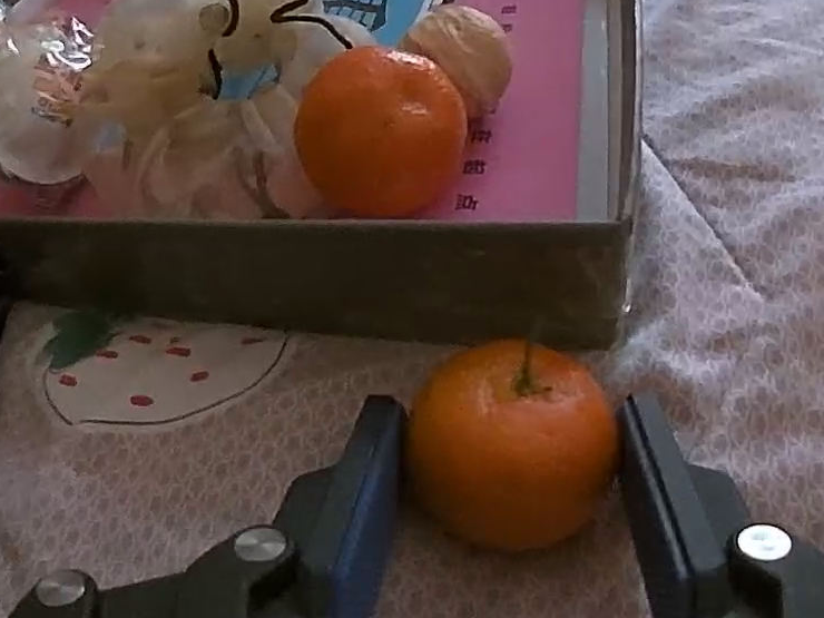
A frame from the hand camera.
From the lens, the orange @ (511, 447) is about 10.6 cm away.
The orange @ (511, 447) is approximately 3.5 cm in width.
